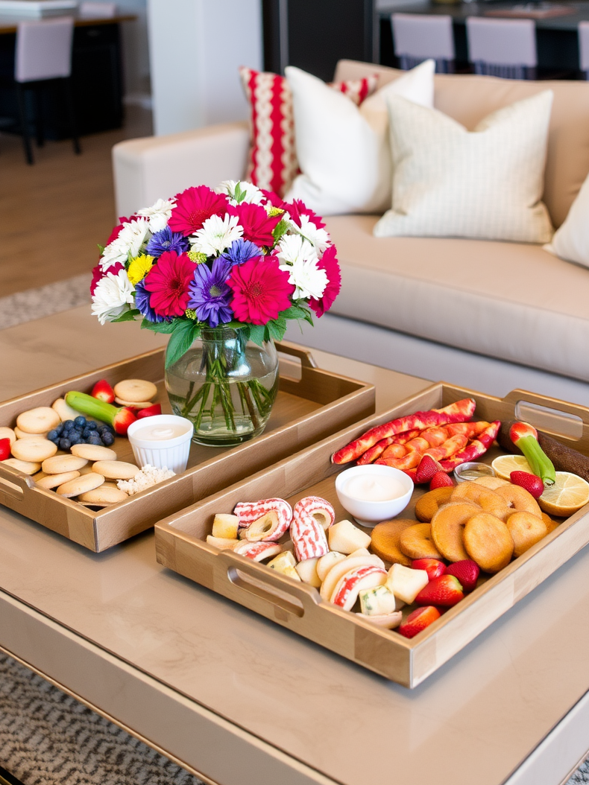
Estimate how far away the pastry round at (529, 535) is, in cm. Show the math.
Edge pixels: (513, 552), (547, 526)
True span ~ 5.6 cm
Apparent span = sqrt((547 - 513)**2 + (552 - 526)**2) = 43 px
Focal length ~ 990 px
Depth = focal length * true span / apparent span = 990 * 5.6 / 43 = 128.9 cm
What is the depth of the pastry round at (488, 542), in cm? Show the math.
Edge pixels: (489, 513), (489, 571)
True span ~ 7.3 cm
Apparent span = 571 - 513 = 58 px
Depth = focal length * true span / apparent span = 990 * 7.3 / 58 = 124.6 cm
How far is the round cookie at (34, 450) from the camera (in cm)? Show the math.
Edge pixels: (11, 446), (56, 451)
True span ~ 7.2 cm
Apparent span = sqrt((56 - 11)**2 + (451 - 446)**2) = 45 px
Depth = focal length * true span / apparent span = 990 * 7.2 / 45 = 158.4 cm
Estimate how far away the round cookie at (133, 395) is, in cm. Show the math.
Edge pixels: (113, 390), (156, 394)
True span ~ 7.6 cm
Apparent span = sqrt((156 - 113)**2 + (394 - 390)**2) = 43 px
Depth = focal length * true span / apparent span = 990 * 7.6 / 43 = 175.0 cm
